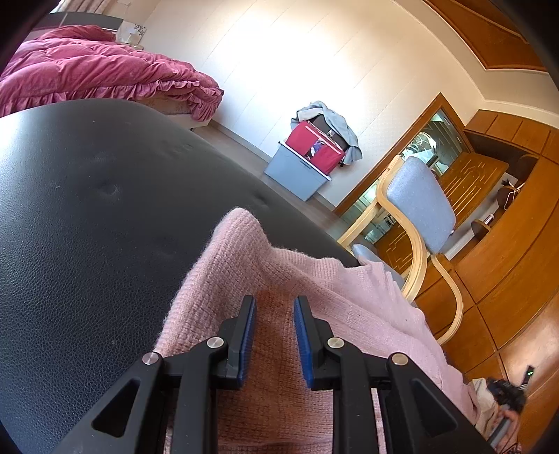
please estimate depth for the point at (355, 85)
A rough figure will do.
about 1.6 m

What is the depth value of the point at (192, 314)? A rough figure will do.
about 0.1 m

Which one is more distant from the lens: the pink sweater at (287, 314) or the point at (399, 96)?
the point at (399, 96)

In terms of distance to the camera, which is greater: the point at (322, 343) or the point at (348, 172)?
the point at (348, 172)

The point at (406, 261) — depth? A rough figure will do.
about 1.9 m

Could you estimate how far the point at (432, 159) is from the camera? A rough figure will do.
about 2.1 m

